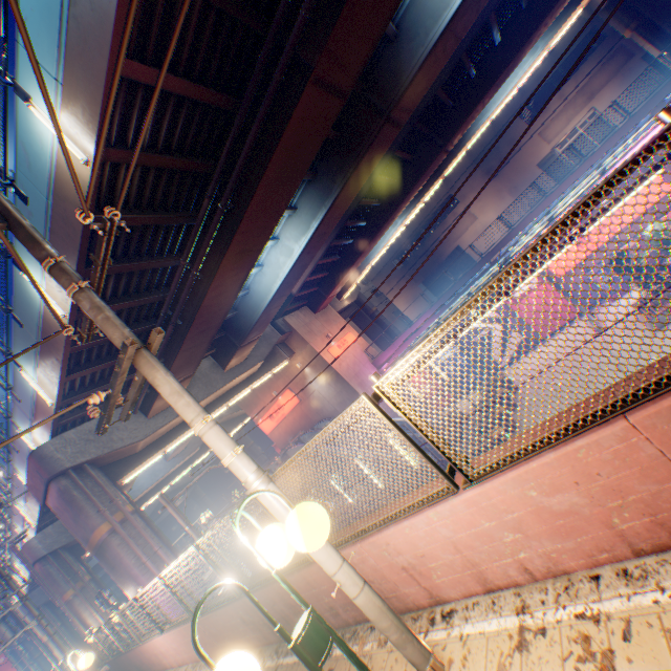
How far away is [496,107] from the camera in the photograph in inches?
935

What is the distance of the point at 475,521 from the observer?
9.92ft

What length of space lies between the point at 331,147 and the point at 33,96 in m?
9.27

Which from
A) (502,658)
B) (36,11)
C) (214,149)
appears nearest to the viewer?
(502,658)

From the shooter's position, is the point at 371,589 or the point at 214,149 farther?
the point at 214,149

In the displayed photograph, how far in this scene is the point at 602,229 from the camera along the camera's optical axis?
19625 millimetres

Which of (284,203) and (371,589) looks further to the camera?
(284,203)

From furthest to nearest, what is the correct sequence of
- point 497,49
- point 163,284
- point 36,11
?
point 497,49
point 163,284
point 36,11

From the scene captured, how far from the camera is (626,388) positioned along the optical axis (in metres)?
2.41

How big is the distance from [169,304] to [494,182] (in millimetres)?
39540

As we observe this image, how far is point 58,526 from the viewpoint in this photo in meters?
22.9

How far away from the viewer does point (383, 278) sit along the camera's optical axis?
161 ft

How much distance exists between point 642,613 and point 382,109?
14175mm

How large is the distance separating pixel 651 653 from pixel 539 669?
78 cm

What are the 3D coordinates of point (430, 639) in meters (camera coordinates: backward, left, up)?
(-3.41, -0.97, -3.09)

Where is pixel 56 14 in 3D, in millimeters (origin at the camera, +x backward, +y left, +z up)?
(-6074, 5059, 5818)

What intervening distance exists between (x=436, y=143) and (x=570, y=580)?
24.0 meters

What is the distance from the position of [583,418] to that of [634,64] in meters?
46.0

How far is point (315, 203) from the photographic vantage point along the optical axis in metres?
14.7

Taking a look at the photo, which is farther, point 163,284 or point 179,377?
point 179,377

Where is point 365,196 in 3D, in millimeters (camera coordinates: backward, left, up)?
(-22500, -2004, 9316)

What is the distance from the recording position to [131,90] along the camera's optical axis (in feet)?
22.7

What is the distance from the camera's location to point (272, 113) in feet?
27.9
